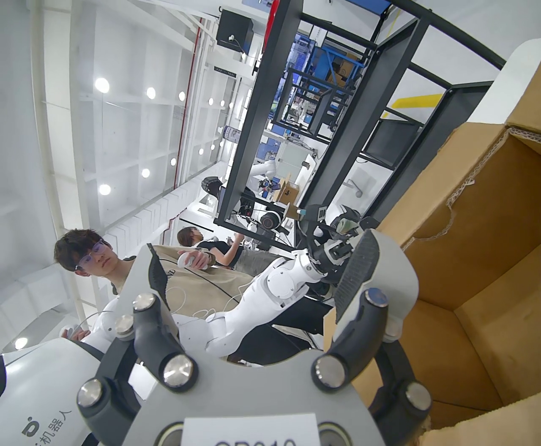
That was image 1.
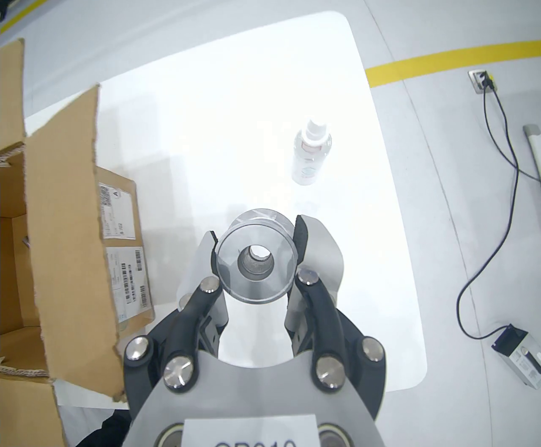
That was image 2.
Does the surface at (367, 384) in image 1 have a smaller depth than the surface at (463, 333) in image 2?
yep
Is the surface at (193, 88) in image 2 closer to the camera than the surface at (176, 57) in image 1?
yep
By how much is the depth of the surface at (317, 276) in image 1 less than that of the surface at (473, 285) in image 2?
30 cm
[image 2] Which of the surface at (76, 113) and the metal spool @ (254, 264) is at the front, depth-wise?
the metal spool @ (254, 264)
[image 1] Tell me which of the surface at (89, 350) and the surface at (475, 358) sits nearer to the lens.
the surface at (475, 358)
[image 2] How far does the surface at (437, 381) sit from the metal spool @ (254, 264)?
112 cm
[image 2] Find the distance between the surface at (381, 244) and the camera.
28 cm
